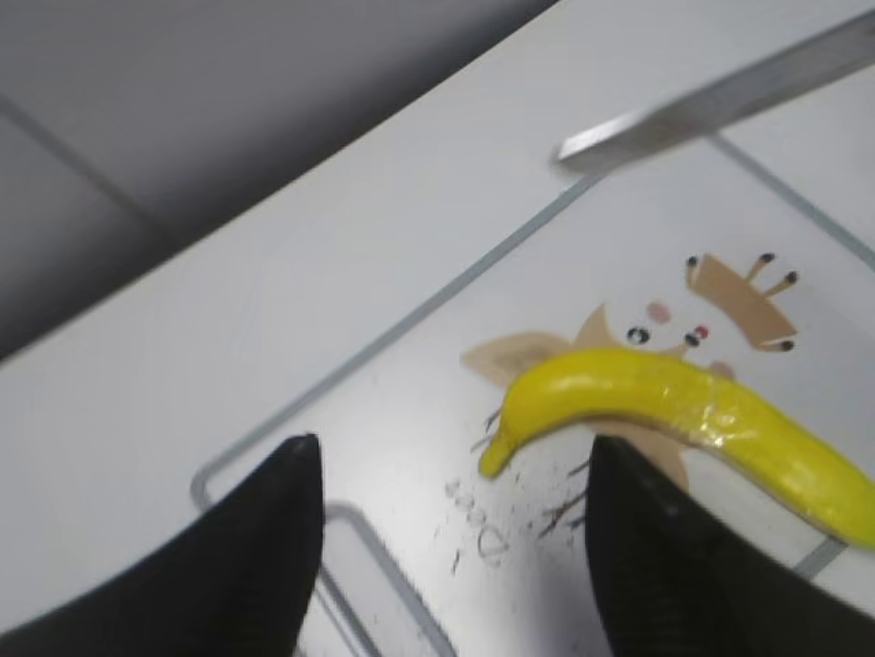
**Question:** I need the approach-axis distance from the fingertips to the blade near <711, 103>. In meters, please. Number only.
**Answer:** 0.339

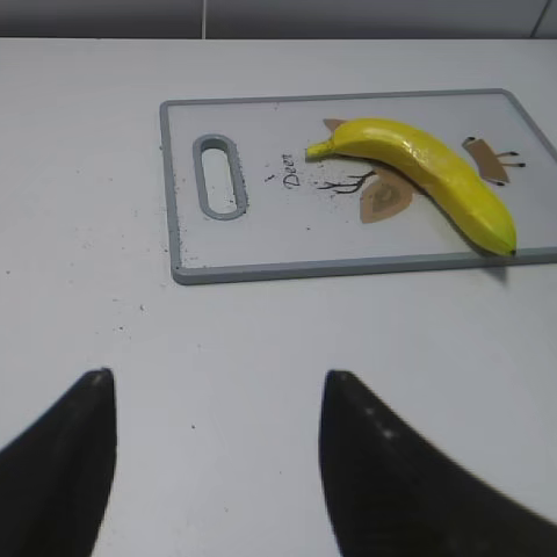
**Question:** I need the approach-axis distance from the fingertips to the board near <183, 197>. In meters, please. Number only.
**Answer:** 0.364

